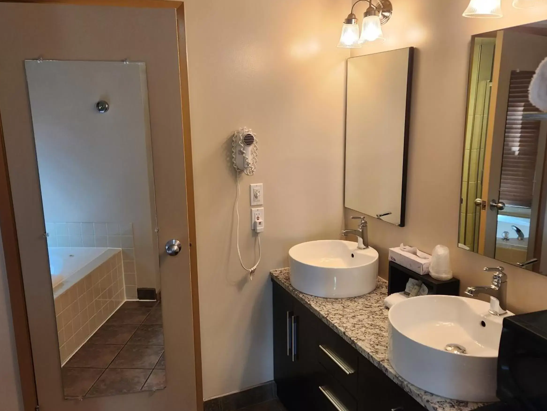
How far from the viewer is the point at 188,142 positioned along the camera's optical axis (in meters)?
2.09

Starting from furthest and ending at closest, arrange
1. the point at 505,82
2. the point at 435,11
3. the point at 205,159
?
the point at 205,159 → the point at 435,11 → the point at 505,82

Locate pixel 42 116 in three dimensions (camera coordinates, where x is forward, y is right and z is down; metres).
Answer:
(1.86, -0.96, -0.37)

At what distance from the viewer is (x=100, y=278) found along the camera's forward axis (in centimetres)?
206

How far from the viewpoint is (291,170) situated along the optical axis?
93.5 inches

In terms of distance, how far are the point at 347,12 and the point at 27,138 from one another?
1655 mm

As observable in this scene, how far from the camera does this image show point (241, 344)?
243 centimetres

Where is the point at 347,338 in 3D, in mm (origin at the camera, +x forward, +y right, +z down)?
(1704, 289, 516)

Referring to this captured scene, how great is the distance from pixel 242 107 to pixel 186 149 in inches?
14.2

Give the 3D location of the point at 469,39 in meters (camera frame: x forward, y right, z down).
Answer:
(1.67, 0.75, -0.63)

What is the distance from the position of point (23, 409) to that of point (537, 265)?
7.38 ft

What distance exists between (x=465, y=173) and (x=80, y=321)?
182 cm

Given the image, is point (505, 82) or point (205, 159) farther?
point (205, 159)

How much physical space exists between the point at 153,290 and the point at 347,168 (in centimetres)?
121

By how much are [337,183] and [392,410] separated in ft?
4.33

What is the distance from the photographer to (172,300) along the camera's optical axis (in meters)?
2.12

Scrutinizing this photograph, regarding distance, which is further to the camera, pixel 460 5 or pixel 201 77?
pixel 201 77

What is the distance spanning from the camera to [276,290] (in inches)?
94.0

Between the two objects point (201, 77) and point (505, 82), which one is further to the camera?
point (201, 77)

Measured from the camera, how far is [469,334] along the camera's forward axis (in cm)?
159

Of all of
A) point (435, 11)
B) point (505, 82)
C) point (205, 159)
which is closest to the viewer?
point (505, 82)

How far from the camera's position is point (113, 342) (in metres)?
2.09

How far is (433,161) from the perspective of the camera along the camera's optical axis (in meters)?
1.90
